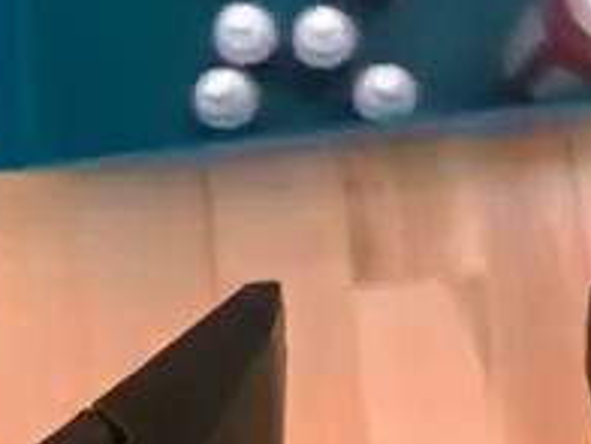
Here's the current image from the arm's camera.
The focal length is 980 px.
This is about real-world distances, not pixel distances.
The distance of the point at [34, 74] from the point at [559, 149] is about 181 millimetres.
Measured point to point, the point at [188, 246] and the point at [119, 191] are 30 millimetres apart.
The point at [34, 74] sits 338 millimetres from the camera.
Seen from the camera, the point at [188, 246] lies at a depth of 331 millimetres.
The point at [384, 225] is at a depth of 329 millimetres.
